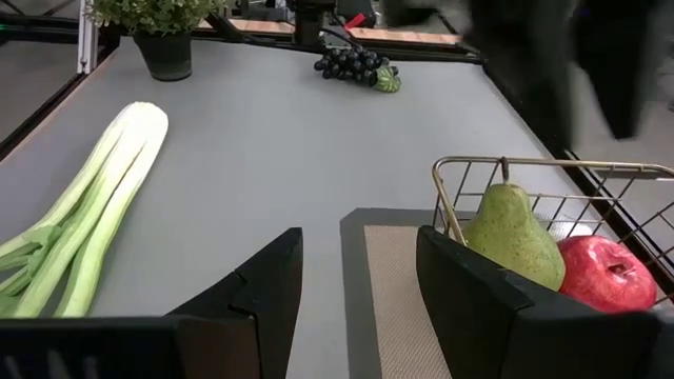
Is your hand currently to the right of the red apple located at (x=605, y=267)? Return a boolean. false
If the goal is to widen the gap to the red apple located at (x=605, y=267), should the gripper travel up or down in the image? up
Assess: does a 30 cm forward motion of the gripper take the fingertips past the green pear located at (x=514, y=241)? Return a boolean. true
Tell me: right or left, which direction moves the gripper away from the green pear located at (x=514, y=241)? left
